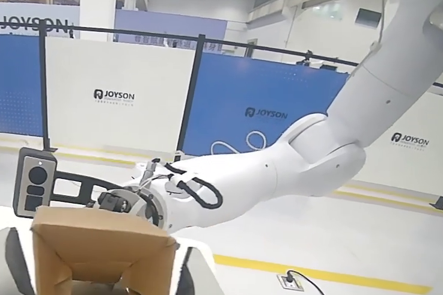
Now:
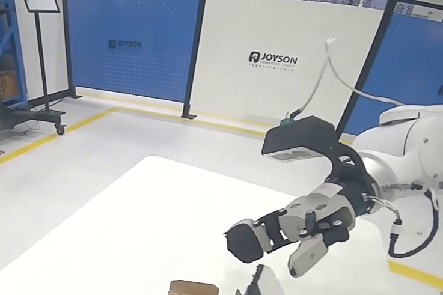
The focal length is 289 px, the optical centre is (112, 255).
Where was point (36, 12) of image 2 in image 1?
out of view
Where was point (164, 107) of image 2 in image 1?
[24, 142]
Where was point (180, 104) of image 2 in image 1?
[39, 139]
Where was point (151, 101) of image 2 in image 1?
[10, 136]
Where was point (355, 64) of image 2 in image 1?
[180, 96]
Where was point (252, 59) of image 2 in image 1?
[96, 95]
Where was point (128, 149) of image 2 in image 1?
out of view
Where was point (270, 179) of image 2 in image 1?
hidden
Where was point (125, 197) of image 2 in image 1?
out of view
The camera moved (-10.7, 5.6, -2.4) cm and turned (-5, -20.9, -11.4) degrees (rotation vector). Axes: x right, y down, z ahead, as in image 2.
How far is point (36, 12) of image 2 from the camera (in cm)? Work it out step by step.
Match in image 1: out of view, so can't triangulate
Estimated depth ~ 239.1 cm
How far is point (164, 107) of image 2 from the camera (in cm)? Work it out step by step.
Match in image 1: (24, 142)
Lens distortion: small
Corrected for the turn = (24, 142) rotated by (5, 20.9, 11.4) degrees = (157, 111)
Parallax in x = 157 - 164 = -7 px, too small to triangulate
Estimated depth ~ 320.8 cm
